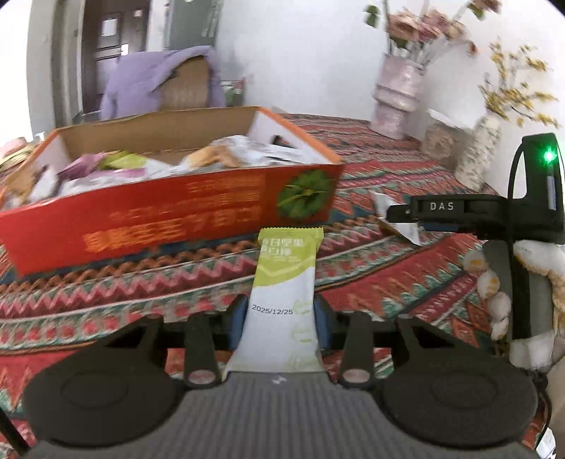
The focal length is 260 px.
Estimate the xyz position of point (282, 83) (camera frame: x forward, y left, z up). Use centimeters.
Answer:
(135.3, -1.4, 87.7)

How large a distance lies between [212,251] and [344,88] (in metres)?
1.021

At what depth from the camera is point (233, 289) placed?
0.644 feet

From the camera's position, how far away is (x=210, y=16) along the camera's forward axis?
2.039m

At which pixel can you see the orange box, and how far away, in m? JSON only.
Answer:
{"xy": [170, 208], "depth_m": 0.189}

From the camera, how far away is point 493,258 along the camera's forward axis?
0.171m

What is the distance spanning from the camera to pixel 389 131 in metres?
0.657

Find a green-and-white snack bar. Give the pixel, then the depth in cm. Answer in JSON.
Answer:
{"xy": [286, 282], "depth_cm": 13.4}

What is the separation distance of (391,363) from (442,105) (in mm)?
749

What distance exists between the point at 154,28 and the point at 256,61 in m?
3.112

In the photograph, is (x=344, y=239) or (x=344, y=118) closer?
(x=344, y=239)

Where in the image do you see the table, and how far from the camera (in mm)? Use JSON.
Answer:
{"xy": [371, 275], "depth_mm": 229}

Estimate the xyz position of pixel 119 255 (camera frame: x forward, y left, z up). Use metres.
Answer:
(0.194, 0.137, -0.017)

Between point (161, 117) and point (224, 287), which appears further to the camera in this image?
point (161, 117)

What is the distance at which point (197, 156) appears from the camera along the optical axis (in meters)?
0.249

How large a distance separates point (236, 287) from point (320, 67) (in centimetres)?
120.2

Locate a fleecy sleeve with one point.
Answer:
(558, 289)

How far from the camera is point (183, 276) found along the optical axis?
0.648 ft

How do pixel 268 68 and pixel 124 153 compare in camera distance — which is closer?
pixel 124 153

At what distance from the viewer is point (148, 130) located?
1.105 ft

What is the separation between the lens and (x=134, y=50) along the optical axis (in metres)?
3.006
